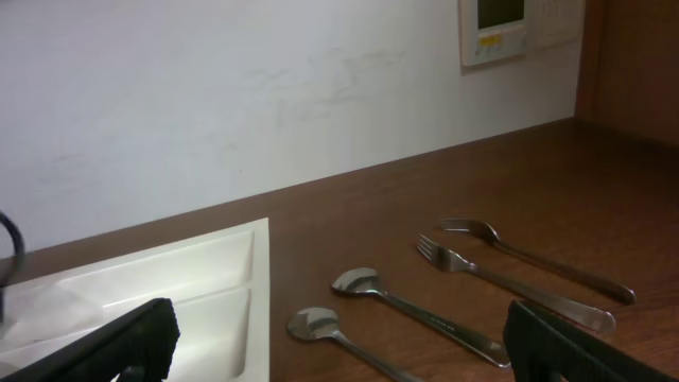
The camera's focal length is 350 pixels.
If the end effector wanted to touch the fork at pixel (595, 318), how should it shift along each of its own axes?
20.9 centimeters to the right, then 13.8 centimeters down, then 13.7 centimeters forward
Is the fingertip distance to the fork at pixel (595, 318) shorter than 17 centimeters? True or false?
false
